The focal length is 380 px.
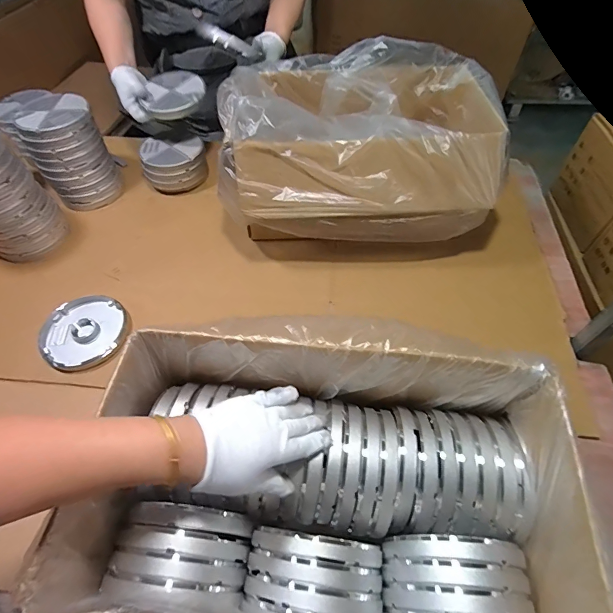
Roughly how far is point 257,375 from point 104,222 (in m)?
0.579

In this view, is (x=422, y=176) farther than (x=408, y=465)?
Yes

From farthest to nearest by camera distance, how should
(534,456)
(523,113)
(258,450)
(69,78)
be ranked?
(523,113) → (69,78) → (534,456) → (258,450)

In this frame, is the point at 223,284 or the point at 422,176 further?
the point at 223,284

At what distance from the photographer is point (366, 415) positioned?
17.54 inches

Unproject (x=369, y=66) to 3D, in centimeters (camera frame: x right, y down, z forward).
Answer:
(11.4, -43.4, 68.6)

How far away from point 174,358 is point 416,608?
0.347 meters

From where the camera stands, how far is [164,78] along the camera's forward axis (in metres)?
0.794

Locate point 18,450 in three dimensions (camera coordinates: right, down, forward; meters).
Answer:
(-0.201, 0.101, 0.265)

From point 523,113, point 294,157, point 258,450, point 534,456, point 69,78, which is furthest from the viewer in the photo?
point 523,113

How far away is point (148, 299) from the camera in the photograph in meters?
0.742

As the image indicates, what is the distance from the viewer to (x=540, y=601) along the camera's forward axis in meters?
0.355

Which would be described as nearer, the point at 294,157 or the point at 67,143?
the point at 294,157

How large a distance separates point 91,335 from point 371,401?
46.8cm

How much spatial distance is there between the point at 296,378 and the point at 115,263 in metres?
0.535

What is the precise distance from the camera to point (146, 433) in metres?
0.312

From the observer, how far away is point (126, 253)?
2.611 feet

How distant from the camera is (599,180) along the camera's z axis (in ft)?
2.704

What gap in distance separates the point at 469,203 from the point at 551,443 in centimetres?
39.5

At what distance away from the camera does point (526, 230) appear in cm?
74.8

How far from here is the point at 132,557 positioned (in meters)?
0.361

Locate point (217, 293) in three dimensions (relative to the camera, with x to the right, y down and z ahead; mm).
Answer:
(-177, -26, 750)

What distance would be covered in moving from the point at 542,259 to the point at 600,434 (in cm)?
32.2
